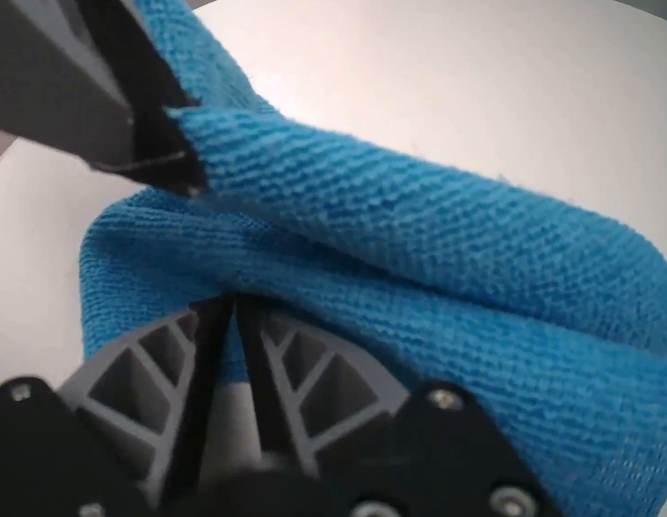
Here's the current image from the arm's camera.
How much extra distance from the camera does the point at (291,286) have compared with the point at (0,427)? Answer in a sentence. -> It's 0.043 metres farther away.
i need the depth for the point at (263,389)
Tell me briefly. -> Roughly 0.089 metres from the viewpoint.
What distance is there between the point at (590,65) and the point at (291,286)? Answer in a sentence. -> That's roughly 0.330 metres.
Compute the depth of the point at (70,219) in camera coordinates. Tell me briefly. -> Roughly 0.133 metres from the viewpoint.
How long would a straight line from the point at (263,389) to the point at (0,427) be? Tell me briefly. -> Close to 0.047 metres.
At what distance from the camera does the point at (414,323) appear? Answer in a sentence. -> I'd say 0.089 metres.
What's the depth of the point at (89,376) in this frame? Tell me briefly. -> 0.077 metres from the camera.
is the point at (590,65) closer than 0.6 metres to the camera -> yes
